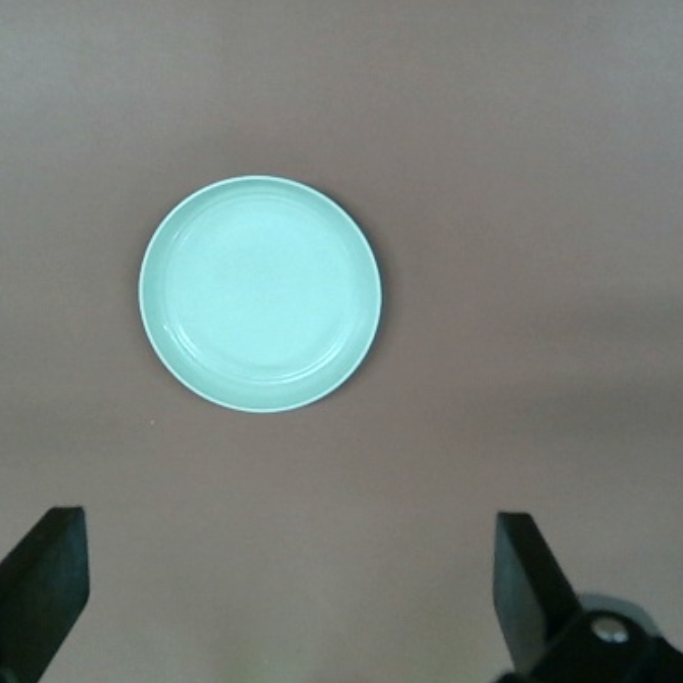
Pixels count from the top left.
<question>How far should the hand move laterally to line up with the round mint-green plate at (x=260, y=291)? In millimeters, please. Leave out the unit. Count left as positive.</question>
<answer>55</answer>
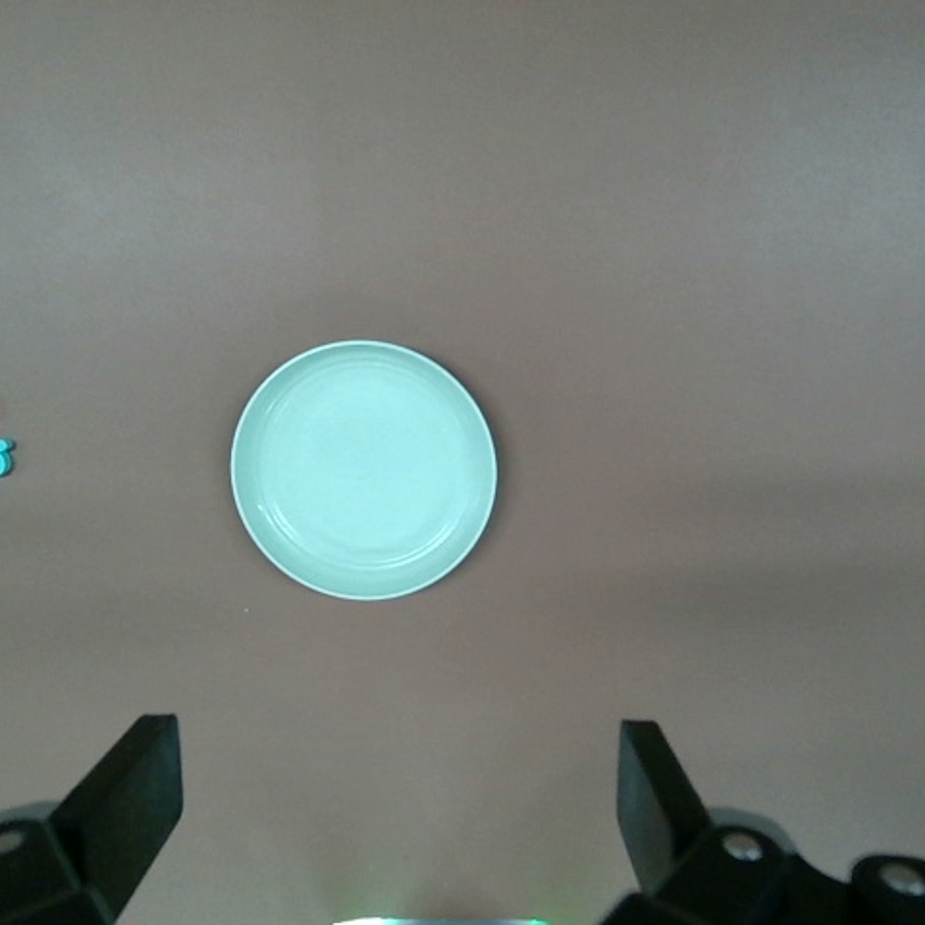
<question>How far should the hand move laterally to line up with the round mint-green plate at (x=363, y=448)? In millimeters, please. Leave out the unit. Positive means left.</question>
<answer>56</answer>
